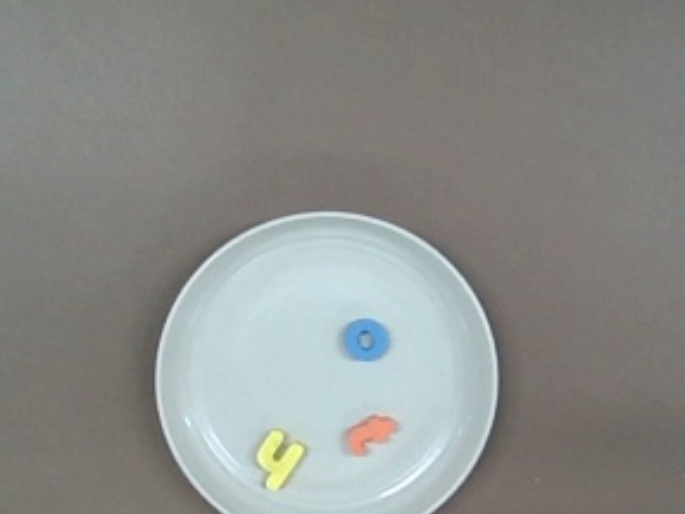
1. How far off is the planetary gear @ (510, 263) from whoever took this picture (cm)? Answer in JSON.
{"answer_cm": null}
